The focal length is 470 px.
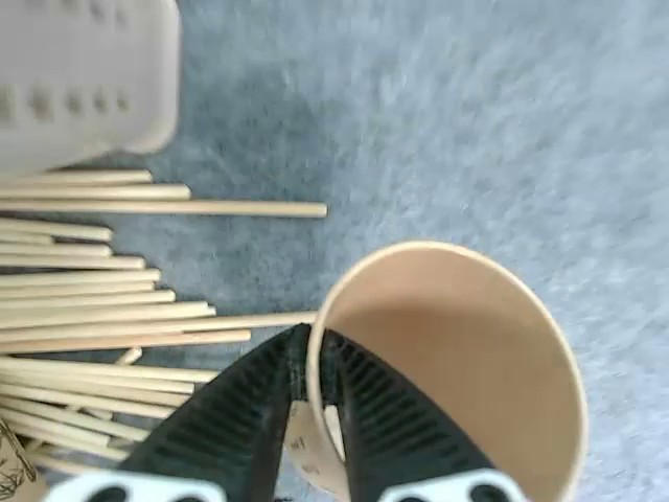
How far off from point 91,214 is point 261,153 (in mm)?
88

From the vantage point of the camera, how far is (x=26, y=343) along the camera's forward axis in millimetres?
237

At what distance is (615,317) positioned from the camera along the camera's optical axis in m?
0.245

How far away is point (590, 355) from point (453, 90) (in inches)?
6.17

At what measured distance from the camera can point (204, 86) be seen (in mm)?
208

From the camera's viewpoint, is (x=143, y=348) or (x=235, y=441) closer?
(x=235, y=441)

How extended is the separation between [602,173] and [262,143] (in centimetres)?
15.9

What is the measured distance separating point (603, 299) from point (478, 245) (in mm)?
73

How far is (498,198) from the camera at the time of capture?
0.225 meters

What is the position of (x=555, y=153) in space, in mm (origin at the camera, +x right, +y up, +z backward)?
(96, 45, -219)

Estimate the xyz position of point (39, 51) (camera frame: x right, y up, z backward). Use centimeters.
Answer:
(-7.5, 4.8, -11.4)

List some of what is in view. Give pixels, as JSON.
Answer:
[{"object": "held cup", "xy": [450, 346]}]

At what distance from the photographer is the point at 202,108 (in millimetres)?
211

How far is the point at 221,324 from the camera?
0.784ft

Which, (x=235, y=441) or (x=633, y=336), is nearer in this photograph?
(x=235, y=441)

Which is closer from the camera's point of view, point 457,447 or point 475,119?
point 457,447

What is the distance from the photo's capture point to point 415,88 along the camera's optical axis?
0.209 meters

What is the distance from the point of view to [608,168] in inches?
8.70
